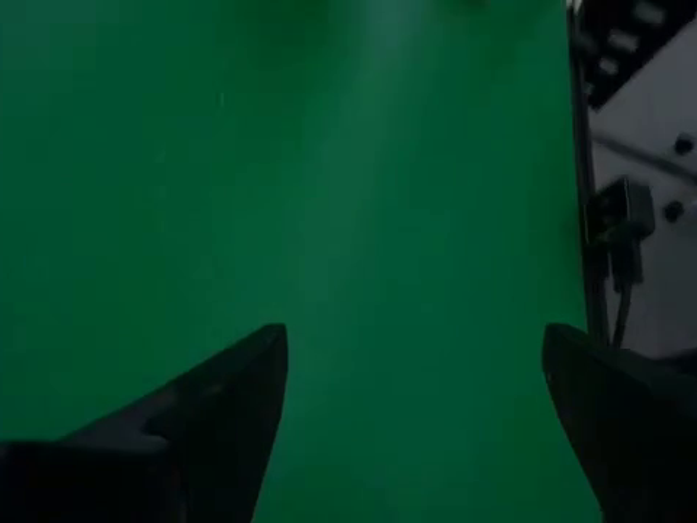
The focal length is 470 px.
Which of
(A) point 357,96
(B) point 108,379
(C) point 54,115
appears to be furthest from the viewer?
(A) point 357,96

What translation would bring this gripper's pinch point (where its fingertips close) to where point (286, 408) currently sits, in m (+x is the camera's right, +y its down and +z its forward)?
(-0.052, 0.065, 0.164)

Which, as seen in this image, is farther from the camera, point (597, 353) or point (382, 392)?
point (382, 392)

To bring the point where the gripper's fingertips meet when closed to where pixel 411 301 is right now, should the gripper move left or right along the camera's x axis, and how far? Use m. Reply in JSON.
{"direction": "right", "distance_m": 0.027}

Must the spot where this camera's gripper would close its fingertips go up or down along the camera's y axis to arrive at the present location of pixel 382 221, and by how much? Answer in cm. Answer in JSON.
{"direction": "up", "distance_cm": 4.9}

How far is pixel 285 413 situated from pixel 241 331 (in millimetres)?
55

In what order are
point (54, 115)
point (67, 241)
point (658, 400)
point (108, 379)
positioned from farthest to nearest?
point (54, 115) > point (67, 241) > point (108, 379) > point (658, 400)

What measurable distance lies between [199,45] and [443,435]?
0.332 m

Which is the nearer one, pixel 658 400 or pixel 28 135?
pixel 658 400

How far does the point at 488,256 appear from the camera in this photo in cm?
35.1

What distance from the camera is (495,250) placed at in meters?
0.355

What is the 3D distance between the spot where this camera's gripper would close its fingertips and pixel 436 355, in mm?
208

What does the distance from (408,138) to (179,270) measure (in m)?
0.204

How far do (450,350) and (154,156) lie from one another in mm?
236

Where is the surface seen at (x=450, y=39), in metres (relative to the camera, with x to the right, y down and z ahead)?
(0.098, -0.211, 0.443)

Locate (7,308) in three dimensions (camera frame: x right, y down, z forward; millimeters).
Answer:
(-182, 25, 262)

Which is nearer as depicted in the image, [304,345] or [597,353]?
[597,353]

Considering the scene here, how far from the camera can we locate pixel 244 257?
12.01 inches

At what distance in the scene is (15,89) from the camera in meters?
0.315

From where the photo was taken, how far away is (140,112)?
33.1cm

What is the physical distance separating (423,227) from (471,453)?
15.9 cm

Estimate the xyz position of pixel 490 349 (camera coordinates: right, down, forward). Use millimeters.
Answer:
(98, 61, 319)

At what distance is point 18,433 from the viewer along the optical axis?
24.0cm

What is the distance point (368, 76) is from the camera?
1.301 feet

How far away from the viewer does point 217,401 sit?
7.1cm

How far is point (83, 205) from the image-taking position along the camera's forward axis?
29.5 centimetres

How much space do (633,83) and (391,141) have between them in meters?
2.246
